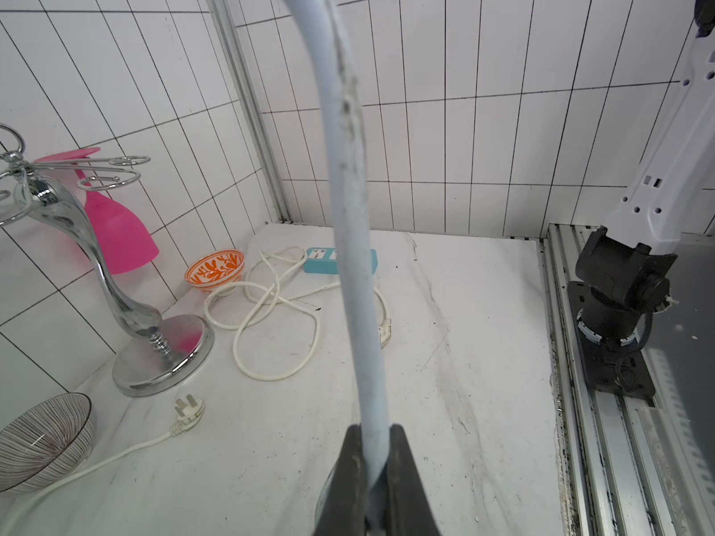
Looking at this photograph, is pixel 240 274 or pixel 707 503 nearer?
pixel 707 503

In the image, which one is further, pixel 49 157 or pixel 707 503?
pixel 49 157

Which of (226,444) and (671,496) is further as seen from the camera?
(226,444)

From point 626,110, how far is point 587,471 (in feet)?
1.739

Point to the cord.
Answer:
(319, 291)

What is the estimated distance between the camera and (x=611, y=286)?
0.343 m

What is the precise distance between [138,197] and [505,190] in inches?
28.03

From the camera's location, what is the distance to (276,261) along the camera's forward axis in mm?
687

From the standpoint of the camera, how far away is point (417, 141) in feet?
2.115

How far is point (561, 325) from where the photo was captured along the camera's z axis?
439 mm

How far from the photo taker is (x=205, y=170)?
0.667 metres

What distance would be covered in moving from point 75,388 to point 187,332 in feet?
0.613

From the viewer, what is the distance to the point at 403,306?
52.0 centimetres

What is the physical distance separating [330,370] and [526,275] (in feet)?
1.253

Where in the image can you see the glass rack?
(67, 218)

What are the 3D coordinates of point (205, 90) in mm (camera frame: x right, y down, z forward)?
(-312, -344, 641)

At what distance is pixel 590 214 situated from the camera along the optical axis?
23.37 inches

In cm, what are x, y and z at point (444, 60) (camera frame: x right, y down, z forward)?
(16.0, -35.4, 54.6)

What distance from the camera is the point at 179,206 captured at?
625mm
